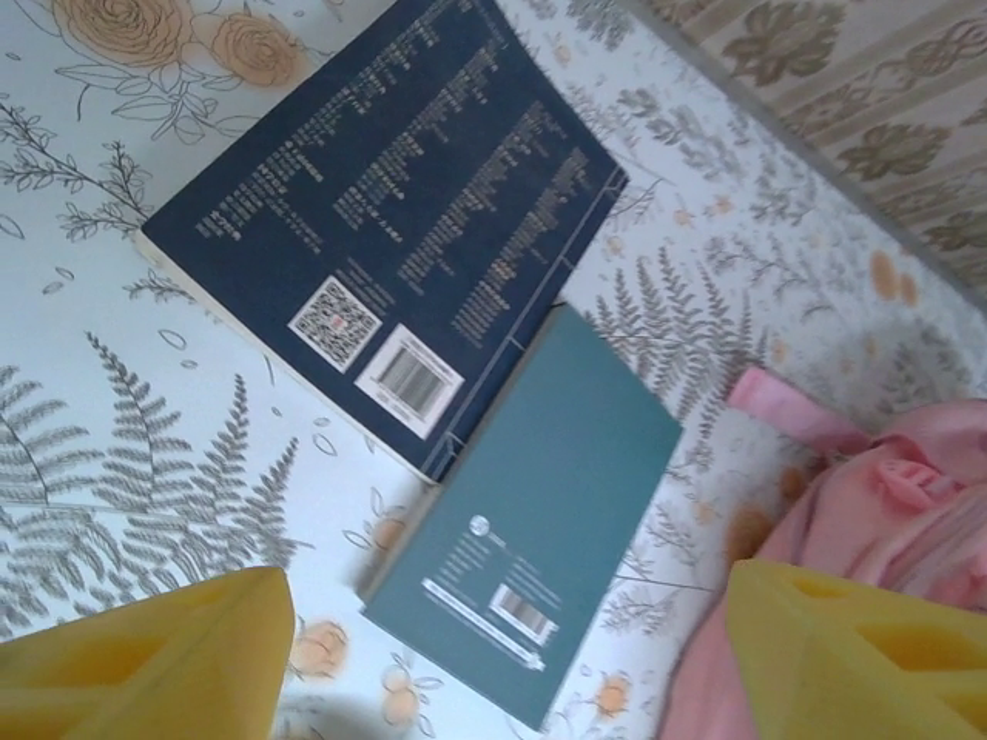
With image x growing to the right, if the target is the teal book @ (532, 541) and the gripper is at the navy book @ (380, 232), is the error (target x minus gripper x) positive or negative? Positive.
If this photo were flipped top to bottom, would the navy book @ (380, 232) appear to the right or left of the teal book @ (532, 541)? Left.
